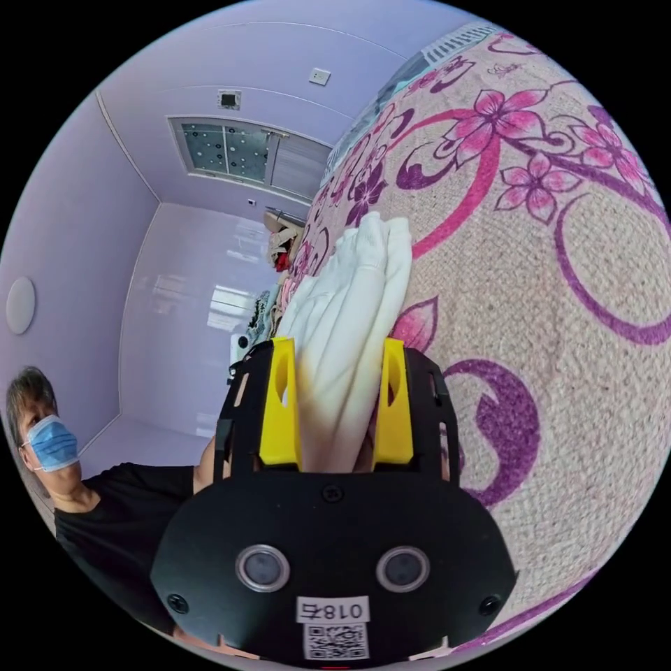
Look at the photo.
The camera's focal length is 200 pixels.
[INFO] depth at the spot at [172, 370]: 2.05 m
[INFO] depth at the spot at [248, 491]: 0.04 m
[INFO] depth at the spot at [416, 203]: 0.15 m
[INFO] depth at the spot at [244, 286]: 2.30 m
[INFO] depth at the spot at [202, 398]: 2.23 m
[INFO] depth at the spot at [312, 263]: 0.52 m
